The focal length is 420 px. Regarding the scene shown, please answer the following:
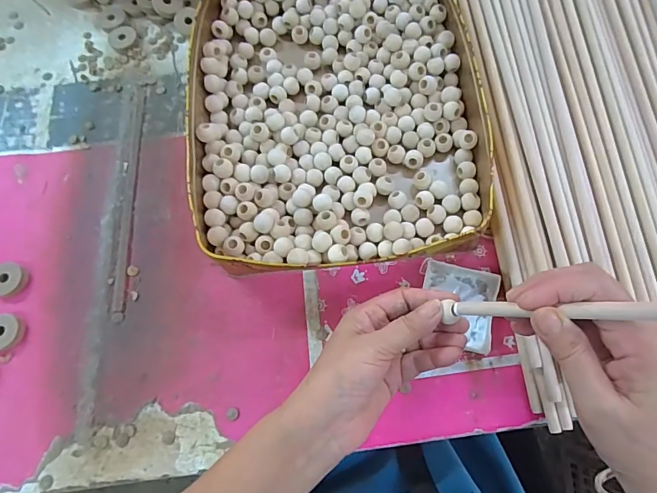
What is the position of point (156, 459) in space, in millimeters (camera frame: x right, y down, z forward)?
(-152, 191, 394)

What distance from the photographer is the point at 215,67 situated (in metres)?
0.470

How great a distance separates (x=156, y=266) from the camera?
17.88 inches

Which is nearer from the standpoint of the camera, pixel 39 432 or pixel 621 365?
pixel 621 365

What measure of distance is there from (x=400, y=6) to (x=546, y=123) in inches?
8.60

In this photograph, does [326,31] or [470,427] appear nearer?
[470,427]

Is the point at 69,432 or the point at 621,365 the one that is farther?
the point at 69,432

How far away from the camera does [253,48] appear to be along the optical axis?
1.647ft

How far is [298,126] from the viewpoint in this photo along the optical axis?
455 millimetres

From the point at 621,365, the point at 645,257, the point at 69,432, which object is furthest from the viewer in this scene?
the point at 69,432

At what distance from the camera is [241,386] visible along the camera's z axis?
40.1cm

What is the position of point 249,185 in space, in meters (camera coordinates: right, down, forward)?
(-0.076, -0.060, 0.420)

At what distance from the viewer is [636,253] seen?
36.7 centimetres

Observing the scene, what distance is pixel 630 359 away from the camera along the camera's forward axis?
0.728 feet

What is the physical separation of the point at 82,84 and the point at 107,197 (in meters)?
0.158

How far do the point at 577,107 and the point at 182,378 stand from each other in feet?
1.589

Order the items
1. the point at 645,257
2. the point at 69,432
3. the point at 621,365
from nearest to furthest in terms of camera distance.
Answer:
1. the point at 621,365
2. the point at 645,257
3. the point at 69,432

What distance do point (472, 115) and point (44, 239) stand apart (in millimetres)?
472

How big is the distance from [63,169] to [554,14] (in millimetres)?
588

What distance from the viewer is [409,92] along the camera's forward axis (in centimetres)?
45.3

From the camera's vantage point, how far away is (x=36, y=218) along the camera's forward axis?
1.584 ft

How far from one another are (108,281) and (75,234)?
70mm

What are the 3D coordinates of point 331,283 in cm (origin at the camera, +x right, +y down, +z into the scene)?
(0.4, 3.7, 42.4)
